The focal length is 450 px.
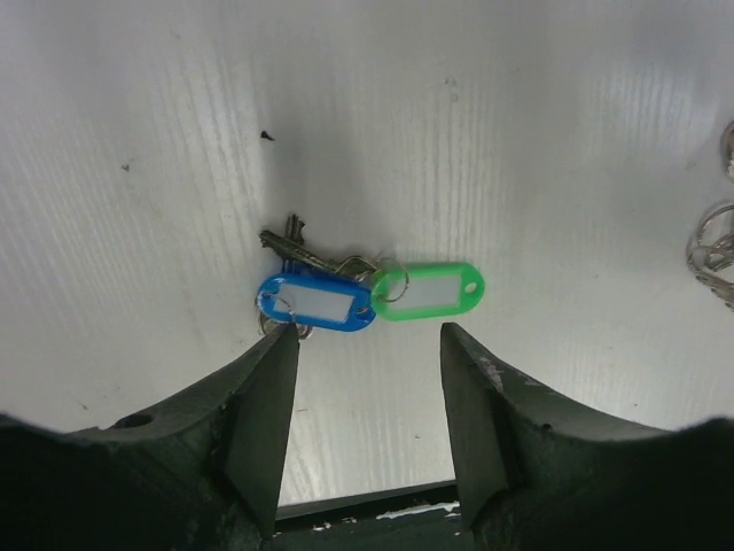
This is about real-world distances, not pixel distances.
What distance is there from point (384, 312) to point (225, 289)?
2.54 inches

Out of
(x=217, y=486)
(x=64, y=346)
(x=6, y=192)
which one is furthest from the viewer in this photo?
(x=64, y=346)

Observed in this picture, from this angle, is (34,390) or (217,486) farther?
(34,390)

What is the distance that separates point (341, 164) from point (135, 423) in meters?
0.11

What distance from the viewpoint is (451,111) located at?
0.16 meters

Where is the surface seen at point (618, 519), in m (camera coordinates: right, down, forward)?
(0.024, 0.024, 0.044)

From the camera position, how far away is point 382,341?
7.66 inches

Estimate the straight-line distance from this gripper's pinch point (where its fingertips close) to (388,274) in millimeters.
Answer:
35

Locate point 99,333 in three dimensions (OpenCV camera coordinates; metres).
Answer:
(-0.110, 0.024, 0.178)

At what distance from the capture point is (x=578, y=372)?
0.696 feet

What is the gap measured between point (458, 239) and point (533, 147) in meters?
0.04

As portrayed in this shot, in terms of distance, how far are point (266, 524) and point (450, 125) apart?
136 mm

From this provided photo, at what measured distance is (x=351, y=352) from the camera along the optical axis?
0.640 feet

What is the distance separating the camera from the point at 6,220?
0.16 metres

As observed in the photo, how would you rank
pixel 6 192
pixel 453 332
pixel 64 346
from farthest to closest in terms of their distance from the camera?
pixel 64 346 → pixel 6 192 → pixel 453 332

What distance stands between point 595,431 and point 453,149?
0.12 m

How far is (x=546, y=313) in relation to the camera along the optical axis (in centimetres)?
19.8

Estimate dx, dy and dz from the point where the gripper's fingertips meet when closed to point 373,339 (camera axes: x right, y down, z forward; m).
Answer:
(0.002, 0.009, 0.044)

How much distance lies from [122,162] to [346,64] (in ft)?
0.28

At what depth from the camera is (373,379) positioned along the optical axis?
0.20m

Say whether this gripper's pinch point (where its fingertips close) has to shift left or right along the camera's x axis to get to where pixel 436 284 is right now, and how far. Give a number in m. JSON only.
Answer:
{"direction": "right", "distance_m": 0.028}

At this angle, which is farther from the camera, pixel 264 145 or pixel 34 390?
pixel 34 390

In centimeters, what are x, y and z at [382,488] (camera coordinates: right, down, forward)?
(0.4, 11.0, 22.9)

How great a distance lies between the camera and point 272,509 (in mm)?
106

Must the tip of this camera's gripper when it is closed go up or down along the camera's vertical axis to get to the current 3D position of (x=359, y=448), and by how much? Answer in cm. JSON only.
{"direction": "down", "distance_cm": 6.5}

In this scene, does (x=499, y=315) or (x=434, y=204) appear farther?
(x=499, y=315)

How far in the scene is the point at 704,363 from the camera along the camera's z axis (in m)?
0.22
